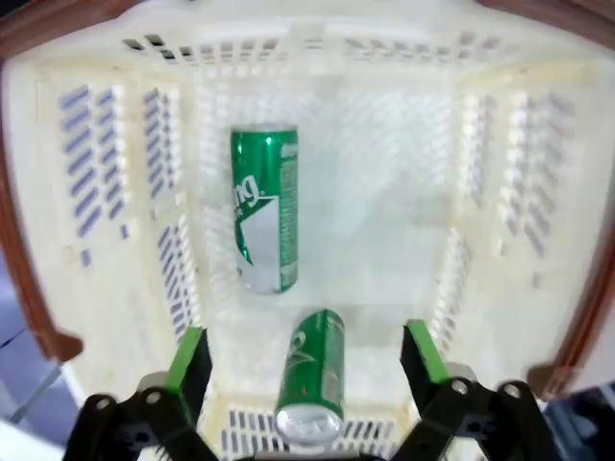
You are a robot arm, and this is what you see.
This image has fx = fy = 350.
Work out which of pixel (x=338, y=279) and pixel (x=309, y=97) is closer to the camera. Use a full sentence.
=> Between pixel (x=338, y=279) and pixel (x=309, y=97), the one that comes first in depth is pixel (x=309, y=97).
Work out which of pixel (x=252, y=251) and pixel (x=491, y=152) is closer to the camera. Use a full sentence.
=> Between pixel (x=252, y=251) and pixel (x=491, y=152), the one that comes first in depth is pixel (x=491, y=152).
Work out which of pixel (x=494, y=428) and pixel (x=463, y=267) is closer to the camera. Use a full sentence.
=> Between pixel (x=494, y=428) and pixel (x=463, y=267), the one that comes first in depth is pixel (x=494, y=428).
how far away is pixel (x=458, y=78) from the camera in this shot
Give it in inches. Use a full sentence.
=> The camera's distance to pixel (x=458, y=78) comes out to 9.1 in.
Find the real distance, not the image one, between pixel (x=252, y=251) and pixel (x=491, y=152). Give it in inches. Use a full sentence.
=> Pixel (x=491, y=152) lies at a distance from pixel (x=252, y=251) of about 7.5 in.
